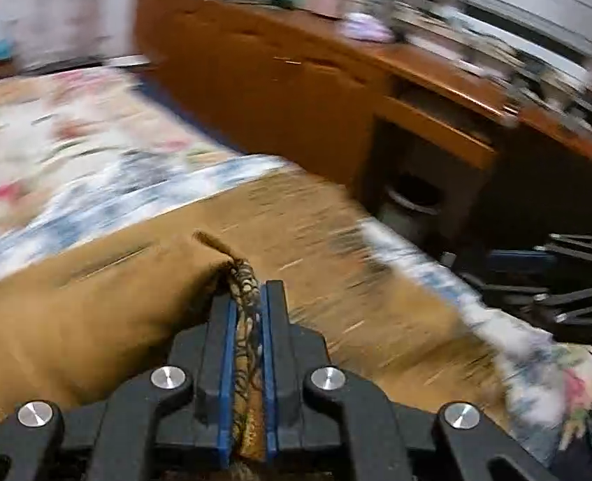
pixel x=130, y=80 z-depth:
1299 mm
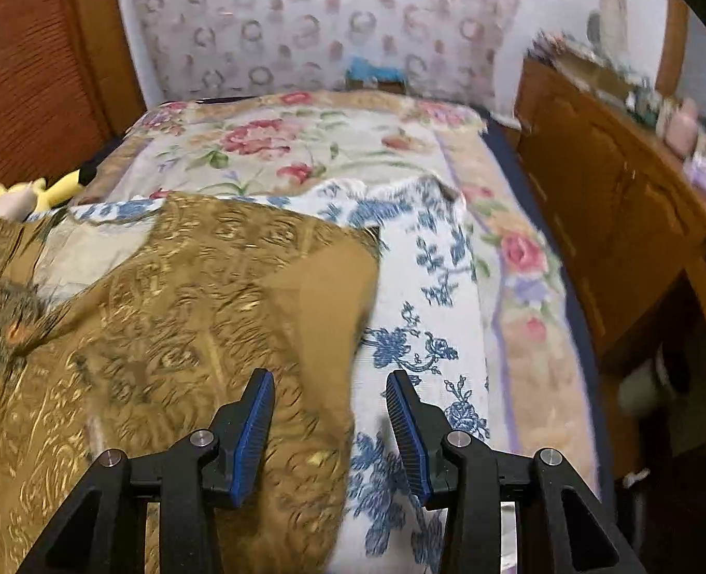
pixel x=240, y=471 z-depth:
68 mm
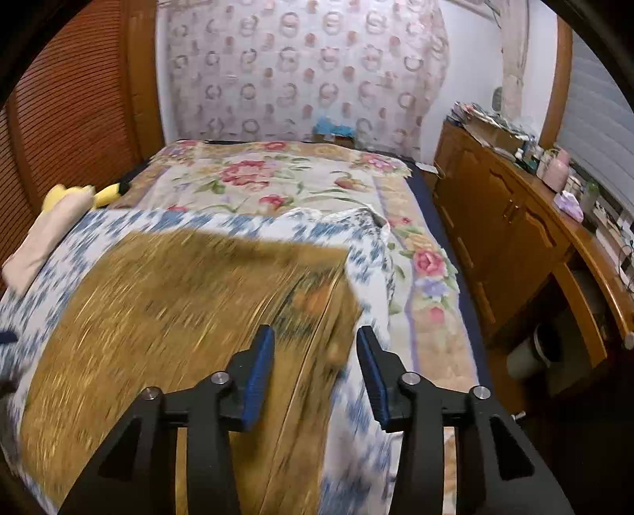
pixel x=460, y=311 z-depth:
559 mm
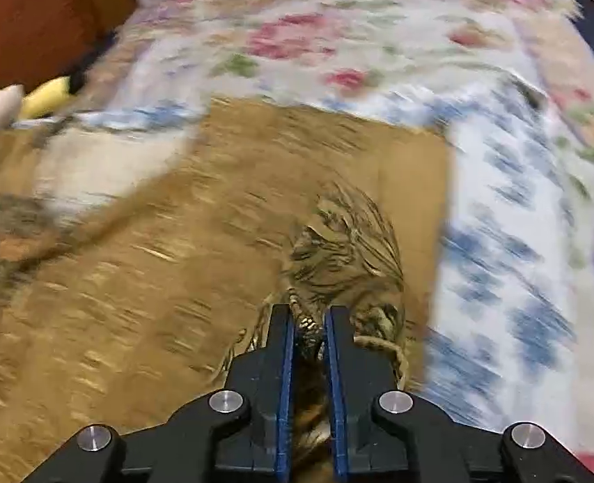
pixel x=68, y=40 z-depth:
1119 mm
